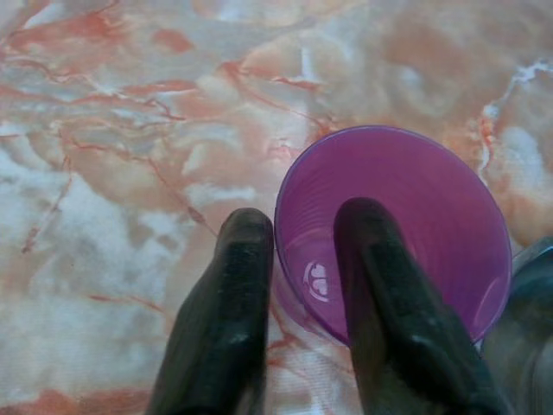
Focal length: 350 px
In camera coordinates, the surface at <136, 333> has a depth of 16.3 cm.
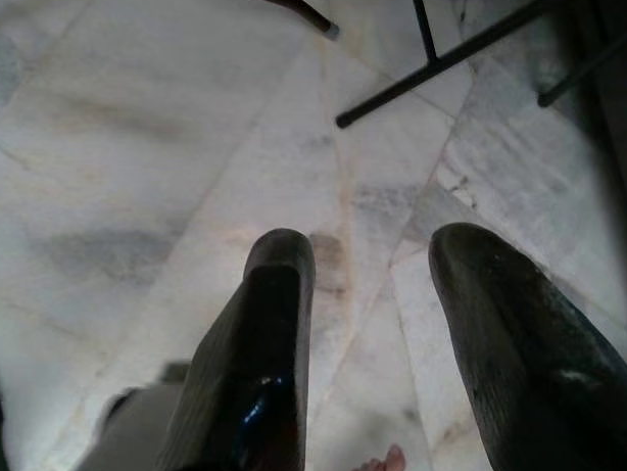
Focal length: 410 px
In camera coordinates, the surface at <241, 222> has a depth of 66.0 cm.
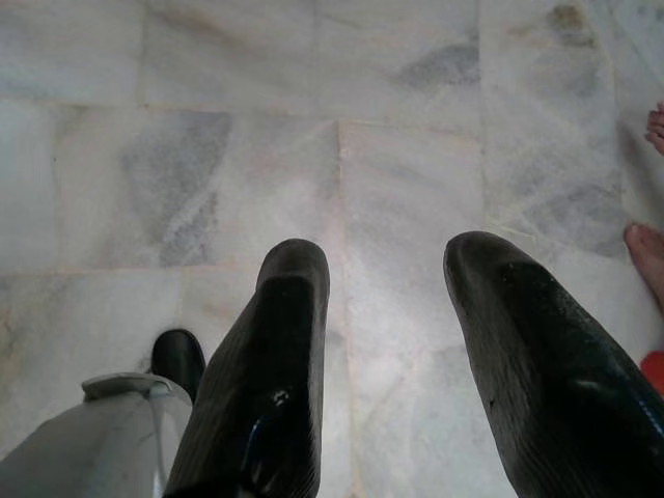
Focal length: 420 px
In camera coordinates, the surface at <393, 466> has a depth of 66.0 cm.
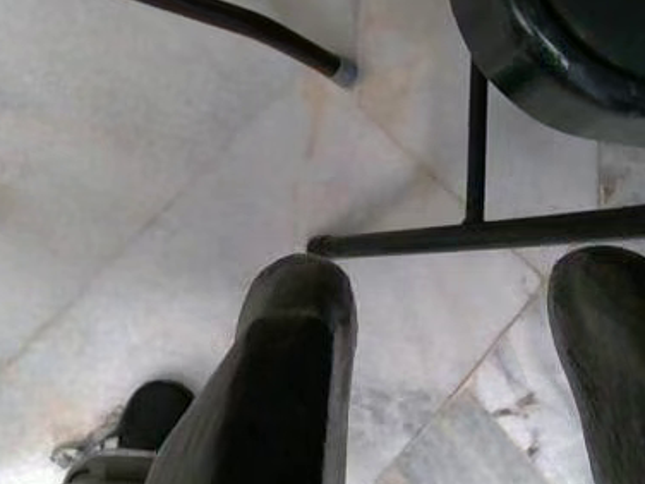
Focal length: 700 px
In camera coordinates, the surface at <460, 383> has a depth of 66.8 cm.
